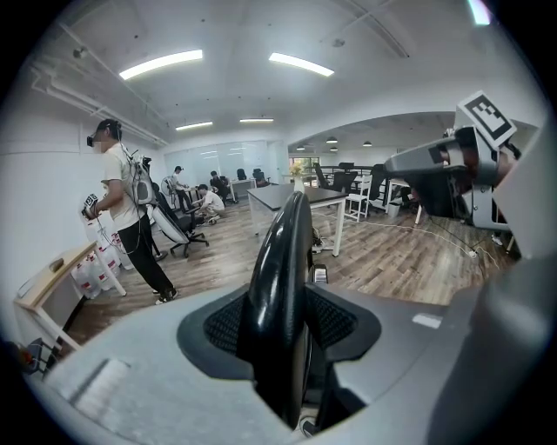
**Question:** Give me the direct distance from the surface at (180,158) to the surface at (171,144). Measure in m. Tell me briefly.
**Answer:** The surface at (180,158) and the surface at (171,144) are 0.68 meters apart.

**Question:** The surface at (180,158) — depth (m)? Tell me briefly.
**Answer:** Measured from the camera, the surface at (180,158) is 4.21 meters away.

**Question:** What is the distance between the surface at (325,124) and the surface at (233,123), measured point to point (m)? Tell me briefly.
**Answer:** Between the surface at (325,124) and the surface at (233,123), the distance is 3.54 meters.

